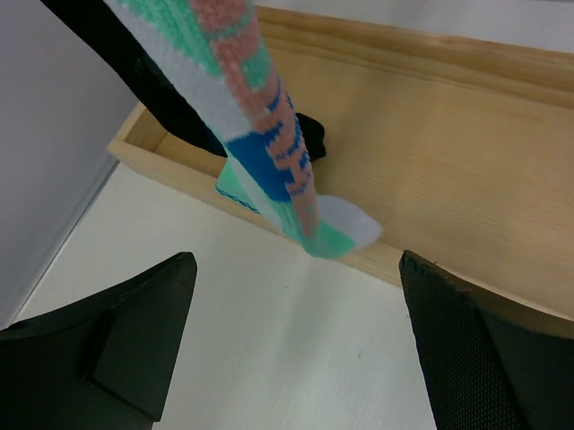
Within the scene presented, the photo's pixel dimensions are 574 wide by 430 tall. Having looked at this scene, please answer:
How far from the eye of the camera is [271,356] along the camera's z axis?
11.93 inches

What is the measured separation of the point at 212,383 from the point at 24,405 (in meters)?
0.27

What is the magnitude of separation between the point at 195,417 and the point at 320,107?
1.085 ft

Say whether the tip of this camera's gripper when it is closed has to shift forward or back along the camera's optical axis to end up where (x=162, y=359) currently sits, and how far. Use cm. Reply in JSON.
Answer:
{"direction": "back", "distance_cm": 3.4}

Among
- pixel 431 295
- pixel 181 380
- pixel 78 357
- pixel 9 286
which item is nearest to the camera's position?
pixel 78 357

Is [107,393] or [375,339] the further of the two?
[375,339]

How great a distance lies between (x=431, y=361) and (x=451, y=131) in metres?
0.29

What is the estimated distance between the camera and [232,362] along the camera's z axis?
0.31m

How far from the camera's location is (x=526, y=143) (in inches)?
12.58

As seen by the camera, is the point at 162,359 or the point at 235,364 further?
the point at 235,364

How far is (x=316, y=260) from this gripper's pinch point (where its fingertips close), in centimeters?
18.1

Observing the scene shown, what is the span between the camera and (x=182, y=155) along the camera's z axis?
16.22 inches

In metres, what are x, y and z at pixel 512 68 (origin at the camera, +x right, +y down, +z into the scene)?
(0.202, -0.135, 0.317)

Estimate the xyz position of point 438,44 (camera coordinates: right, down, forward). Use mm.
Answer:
(141, -165, 334)

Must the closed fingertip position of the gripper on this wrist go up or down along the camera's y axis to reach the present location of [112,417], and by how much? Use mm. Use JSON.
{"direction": "down", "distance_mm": 31}

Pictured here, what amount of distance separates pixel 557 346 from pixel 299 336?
26.2 centimetres

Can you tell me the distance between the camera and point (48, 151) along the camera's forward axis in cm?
42.7

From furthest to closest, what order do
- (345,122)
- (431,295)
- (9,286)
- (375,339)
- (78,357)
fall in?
(9,286)
(345,122)
(375,339)
(431,295)
(78,357)

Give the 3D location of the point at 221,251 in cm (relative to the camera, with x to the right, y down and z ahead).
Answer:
(-7.1, 3.6, 35.6)

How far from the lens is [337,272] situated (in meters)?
0.32

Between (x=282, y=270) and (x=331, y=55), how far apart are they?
0.26 meters

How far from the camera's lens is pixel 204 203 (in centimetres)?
38.3

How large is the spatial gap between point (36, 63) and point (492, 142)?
48.9 cm

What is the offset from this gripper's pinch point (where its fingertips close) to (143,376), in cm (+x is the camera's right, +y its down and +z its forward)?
(-4.4, 2.8, -4.8)

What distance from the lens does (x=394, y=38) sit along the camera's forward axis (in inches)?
13.85

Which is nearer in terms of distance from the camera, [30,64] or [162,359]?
[162,359]

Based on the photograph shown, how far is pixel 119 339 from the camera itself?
0.290 feet
